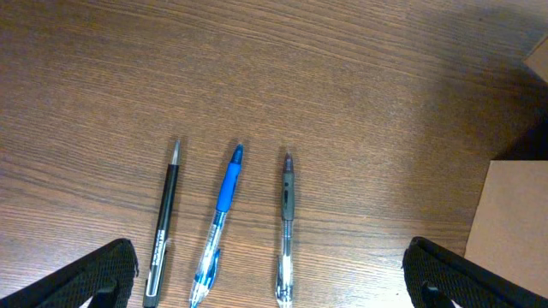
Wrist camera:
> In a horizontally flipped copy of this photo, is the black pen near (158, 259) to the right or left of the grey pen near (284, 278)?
right
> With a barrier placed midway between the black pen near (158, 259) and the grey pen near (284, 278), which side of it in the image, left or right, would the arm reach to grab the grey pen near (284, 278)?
right
